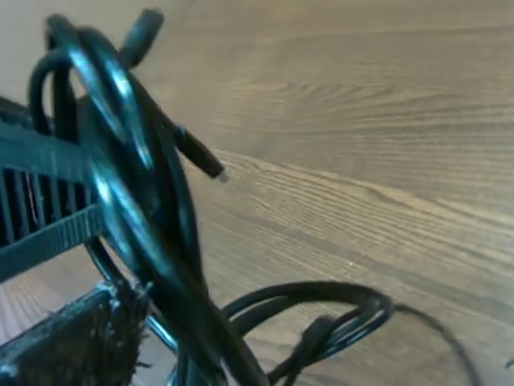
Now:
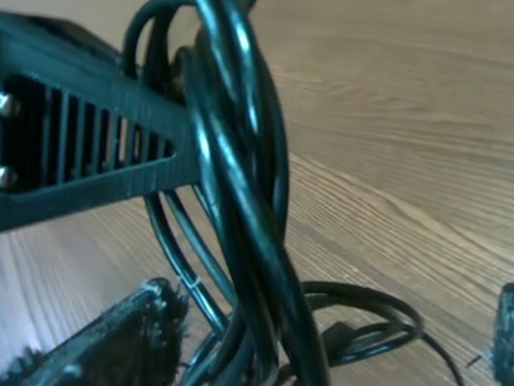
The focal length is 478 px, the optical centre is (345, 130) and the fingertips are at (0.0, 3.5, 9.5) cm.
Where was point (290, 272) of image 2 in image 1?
[201, 299]
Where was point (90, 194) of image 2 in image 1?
[28, 254]
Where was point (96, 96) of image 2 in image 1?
[11, 160]
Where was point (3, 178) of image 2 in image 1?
out of view
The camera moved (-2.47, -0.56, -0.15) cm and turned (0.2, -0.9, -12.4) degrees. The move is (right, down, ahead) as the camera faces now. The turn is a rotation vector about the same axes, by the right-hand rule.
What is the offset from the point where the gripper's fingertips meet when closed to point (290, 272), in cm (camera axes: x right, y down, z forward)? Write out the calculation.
In image 1: (201, 299)
Lens distortion: small
Without the rotation = (201, 299) rotated by (-0.2, 0.9, 12.4) degrees = (176, 266)
Shift in x = 176 - 290 = -114 px
Pixels from centre = 176 - 345 = -169 px
Depth = (focal length × move right - pixels from centre × move ahead) / shift = (478 × (-2.47) - (-169) × (-0.15)) / (-114) = (-1180.66 - 25.35) / (-114) = -1206.01 / (-114) = 10.6 cm
Right of the camera = (x - centre x) × depth / focal length = (290 - 345) × 10.6 / 478 = -1.2 cm
Down from the camera = (y - centre y) × depth / focal length = (272 - 130) × 10.6 / 478 = 3.1 cm
From the fingertips = (right, down, depth) - fingertips = (-1.2, 3.1, 10.6) - (0.0, 3.5, 9.5) = (-1.2, -0.4, 1.1) cm
Between the fingers? maybe
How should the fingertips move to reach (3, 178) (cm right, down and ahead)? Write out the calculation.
In image 1: out of view, so can't triangulate
Estimated depth ≈ 13.5 cm
Right of the camera = (x - centre x) × depth / focal length = (3 - 345) × 13.5 / 478 = -9.7 cm
Down from the camera = (y - centre y) × depth / focal length = (178 - 130) × 13.5 / 478 = 1.4 cm
From the fingertips = (right, down, depth) - fingertips = (-9.7, 1.4, 13.5) - (0.0, 3.5, 9.5) = (-9.7, -2.1, 4.0) cm
Between the fingers? no
